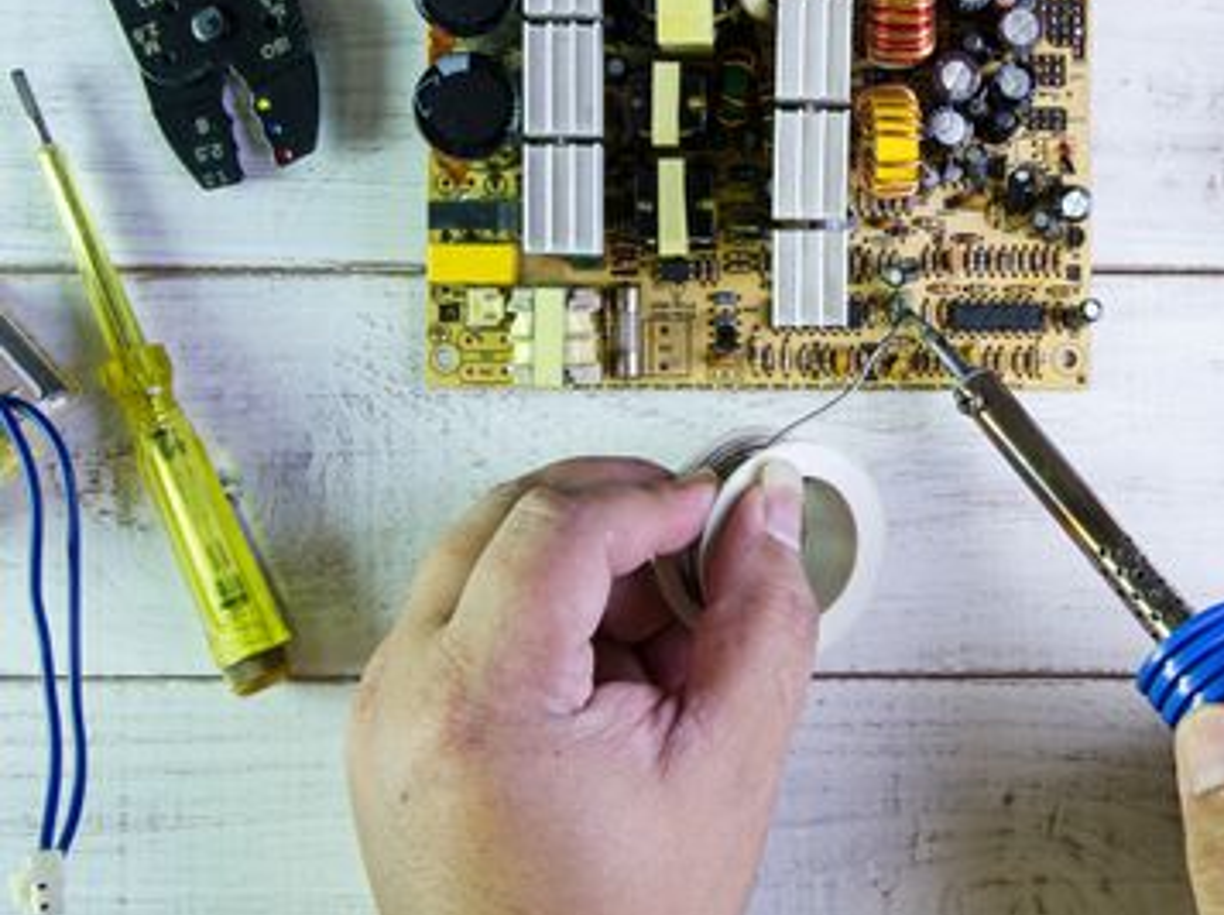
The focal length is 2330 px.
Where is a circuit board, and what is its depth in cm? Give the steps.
Position in the image: (725, 128)
Edge pixels: (430, 162), (1088, 121)
Apparent size = sqrt((1088 - 430)**2 + (162 - 121)**2) = 659 px
Actual size ~ 14.5 cm
Distance = focal length * actual size / apparent size = 2330 * 14.5 / 659 = 51.3 cm
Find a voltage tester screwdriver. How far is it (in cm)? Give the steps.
Position in the image: (173, 454)
Edge pixels: (15, 70), (262, 687)
Apparent size = sqrt((262 - 15)**2 + (687 - 70)**2) = 665 px
Actual size ~ 14.5 cm
Distance = focal length * actual size / apparent size = 2330 * 14.5 / 665 = 50.8 cm
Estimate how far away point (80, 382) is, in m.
0.525
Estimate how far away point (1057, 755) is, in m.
0.516
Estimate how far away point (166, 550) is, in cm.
52.3
